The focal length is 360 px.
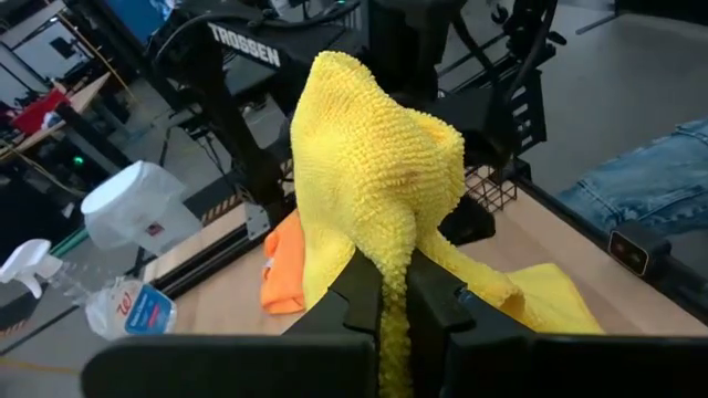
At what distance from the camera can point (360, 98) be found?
99 mm

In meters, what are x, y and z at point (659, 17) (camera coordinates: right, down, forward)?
(1.729, -1.059, 2.024)

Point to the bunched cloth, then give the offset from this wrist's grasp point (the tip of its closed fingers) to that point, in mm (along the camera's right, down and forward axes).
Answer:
(376, 166), offset (-5, -28, -17)

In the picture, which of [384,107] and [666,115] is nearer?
[384,107]

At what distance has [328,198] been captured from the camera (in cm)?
10.6

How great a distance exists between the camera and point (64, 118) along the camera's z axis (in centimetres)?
391.4

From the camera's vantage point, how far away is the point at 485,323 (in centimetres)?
6.1

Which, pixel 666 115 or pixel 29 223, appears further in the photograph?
pixel 29 223

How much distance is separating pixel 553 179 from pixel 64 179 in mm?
5162

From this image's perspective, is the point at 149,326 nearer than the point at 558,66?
Yes

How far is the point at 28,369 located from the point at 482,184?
3.491 meters

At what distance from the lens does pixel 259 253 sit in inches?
28.70

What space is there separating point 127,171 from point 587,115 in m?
2.799

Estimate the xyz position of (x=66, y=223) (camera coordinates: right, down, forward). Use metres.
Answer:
(-3.353, 0.244, 4.102)

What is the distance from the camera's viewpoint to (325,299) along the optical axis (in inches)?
2.78

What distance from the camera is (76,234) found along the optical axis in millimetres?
3939

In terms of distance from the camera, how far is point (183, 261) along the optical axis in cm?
82.3

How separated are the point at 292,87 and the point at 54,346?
11.091ft
